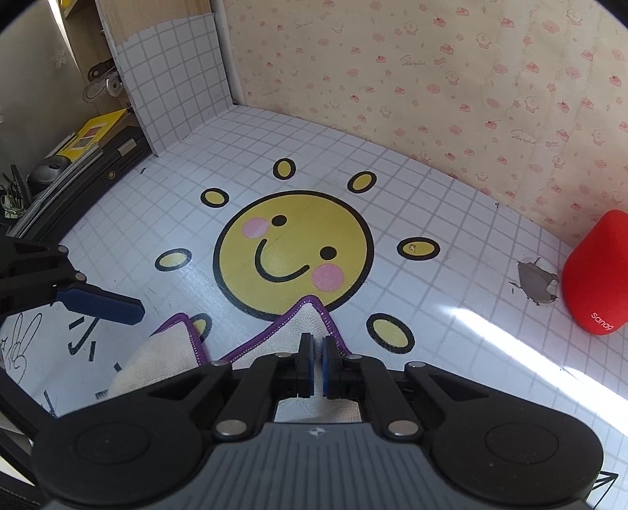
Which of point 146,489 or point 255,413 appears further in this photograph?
point 255,413

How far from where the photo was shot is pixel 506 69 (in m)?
0.139

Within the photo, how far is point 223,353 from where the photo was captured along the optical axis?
17.2cm

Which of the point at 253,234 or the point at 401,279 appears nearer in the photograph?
the point at 401,279

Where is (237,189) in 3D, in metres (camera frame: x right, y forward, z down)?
(-0.071, 0.250, -0.075)

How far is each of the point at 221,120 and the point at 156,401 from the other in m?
0.364

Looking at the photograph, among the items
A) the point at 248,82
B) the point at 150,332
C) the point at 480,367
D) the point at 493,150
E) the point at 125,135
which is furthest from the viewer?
the point at 248,82

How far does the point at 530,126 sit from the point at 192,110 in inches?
14.22

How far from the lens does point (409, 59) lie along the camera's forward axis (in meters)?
0.186

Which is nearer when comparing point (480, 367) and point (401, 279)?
point (480, 367)

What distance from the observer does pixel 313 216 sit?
0.227 m

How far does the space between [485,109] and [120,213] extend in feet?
1.159

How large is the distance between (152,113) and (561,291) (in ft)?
1.452

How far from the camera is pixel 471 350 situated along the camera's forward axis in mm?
163

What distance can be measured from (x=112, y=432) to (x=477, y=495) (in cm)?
7.0

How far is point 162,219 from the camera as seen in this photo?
238 mm

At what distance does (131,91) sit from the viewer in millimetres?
223

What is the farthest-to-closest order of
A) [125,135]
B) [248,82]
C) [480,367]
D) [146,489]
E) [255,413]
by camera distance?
[248,82] → [125,135] → [480,367] → [255,413] → [146,489]

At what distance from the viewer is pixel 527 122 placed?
0.521 feet

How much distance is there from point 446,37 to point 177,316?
28.1 cm

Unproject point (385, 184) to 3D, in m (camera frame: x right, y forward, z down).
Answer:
(0.061, 0.245, -0.078)

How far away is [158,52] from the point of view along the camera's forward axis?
0.713 ft

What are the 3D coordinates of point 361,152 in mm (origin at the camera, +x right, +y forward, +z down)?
(45, 272, -120)
